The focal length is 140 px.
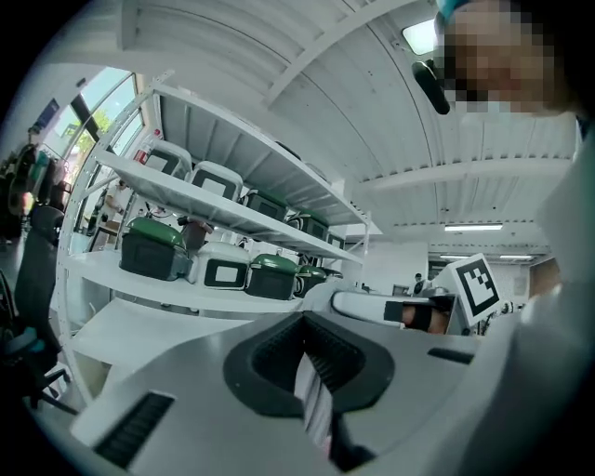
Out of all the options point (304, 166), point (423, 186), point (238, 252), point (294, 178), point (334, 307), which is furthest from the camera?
point (423, 186)

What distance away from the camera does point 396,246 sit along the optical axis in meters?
4.034

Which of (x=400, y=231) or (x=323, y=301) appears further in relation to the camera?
(x=400, y=231)

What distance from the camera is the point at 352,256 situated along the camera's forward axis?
3.892 ft

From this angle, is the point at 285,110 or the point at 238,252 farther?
the point at 285,110

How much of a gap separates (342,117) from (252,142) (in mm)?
1246

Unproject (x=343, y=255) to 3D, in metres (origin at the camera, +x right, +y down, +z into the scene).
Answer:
(0.349, 0.129, 1.087)

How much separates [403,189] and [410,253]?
268.6 cm

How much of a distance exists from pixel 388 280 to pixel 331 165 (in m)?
3.969

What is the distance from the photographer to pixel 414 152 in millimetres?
1332

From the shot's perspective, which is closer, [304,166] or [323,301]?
[323,301]

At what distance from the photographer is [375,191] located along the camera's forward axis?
211.7 centimetres

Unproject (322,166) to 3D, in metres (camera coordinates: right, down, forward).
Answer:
(0.315, -1.025, 1.840)

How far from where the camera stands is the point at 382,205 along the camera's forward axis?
274.0 centimetres

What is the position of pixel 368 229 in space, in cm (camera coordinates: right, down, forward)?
(73.3, -10.7, 140.4)

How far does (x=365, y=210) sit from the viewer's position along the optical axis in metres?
2.711

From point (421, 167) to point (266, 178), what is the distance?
83.18 inches

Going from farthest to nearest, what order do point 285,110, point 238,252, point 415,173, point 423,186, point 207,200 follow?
point 423,186 → point 415,173 → point 285,110 → point 238,252 → point 207,200

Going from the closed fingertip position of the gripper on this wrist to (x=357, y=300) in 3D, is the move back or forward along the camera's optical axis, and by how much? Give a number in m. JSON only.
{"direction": "forward", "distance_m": 0.032}

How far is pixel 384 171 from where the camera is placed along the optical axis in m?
1.858

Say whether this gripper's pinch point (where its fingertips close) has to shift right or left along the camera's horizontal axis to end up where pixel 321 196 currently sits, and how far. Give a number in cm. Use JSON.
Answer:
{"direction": "right", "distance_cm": 17.2}

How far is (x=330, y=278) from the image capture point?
122.7 cm

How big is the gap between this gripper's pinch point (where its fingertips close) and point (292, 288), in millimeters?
759

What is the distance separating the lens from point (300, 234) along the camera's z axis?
2.617ft

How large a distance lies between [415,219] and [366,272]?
2372 millimetres

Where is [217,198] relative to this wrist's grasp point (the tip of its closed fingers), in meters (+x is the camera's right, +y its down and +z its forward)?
(-0.347, -0.221, 0.405)

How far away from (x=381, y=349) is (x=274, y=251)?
4604mm
